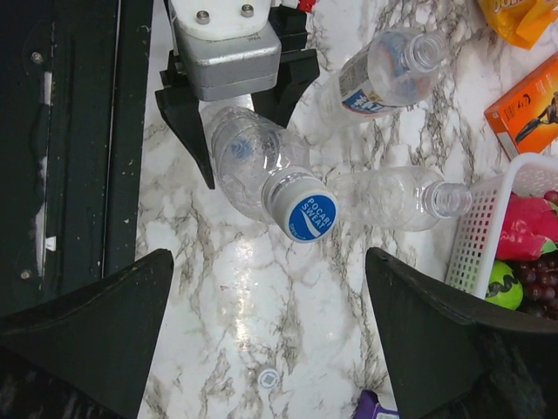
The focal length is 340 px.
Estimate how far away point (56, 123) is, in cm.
38.1
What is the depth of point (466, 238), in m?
0.478
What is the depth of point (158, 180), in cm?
41.2
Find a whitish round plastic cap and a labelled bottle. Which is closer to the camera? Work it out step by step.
Whitish round plastic cap: at (268, 379), depth ≈ 45.0 cm
Labelled bottle: at (264, 175), depth ≈ 18.4 cm
Compare the depths: 18.4 < 45.0
Answer: labelled bottle
